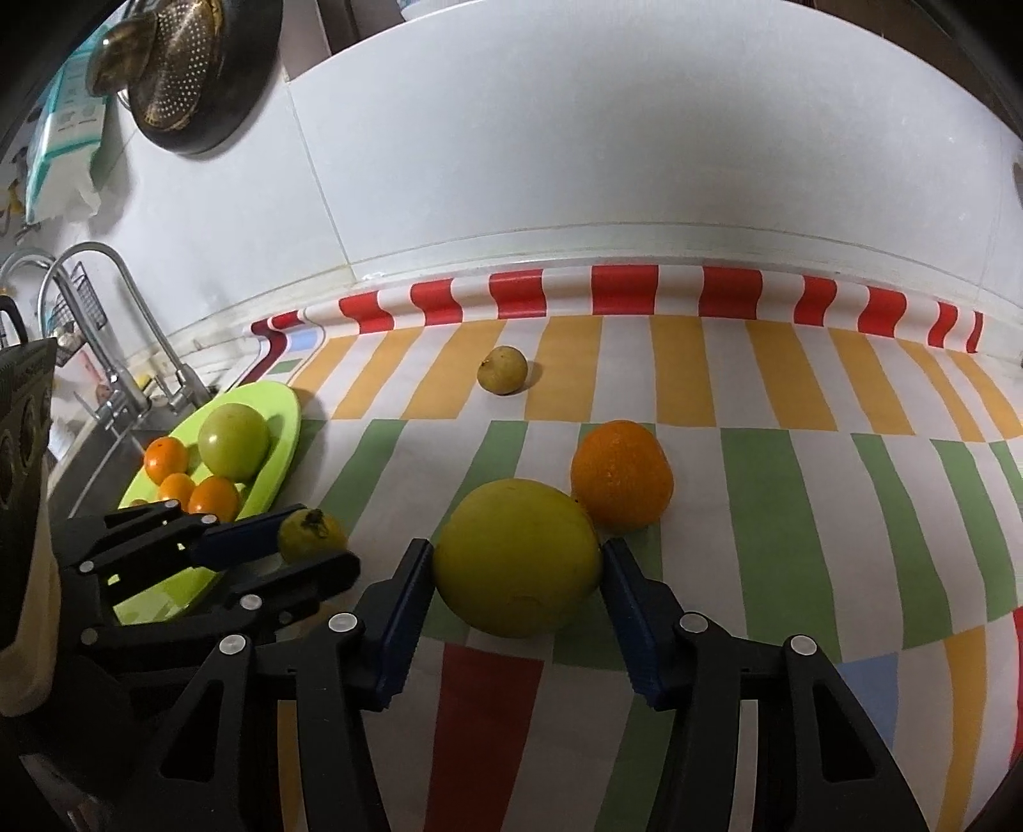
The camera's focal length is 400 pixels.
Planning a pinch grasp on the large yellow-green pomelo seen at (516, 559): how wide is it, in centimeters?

4.5 centimetres

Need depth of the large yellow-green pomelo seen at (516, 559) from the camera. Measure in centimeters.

9.9 centimetres

